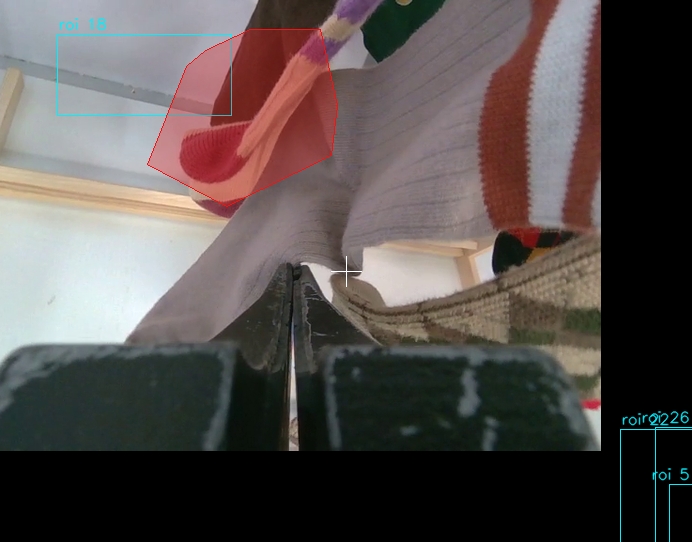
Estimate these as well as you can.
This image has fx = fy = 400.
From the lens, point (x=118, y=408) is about 31 millimetres away.
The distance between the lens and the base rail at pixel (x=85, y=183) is 379 millimetres.
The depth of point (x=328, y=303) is 103 millimetres.
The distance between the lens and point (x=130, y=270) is 401 millimetres.
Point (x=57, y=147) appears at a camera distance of 423 millimetres.
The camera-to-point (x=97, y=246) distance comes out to 396 millimetres.
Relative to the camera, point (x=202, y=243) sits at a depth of 444 millimetres.
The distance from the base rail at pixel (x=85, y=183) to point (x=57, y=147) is 83 millimetres.
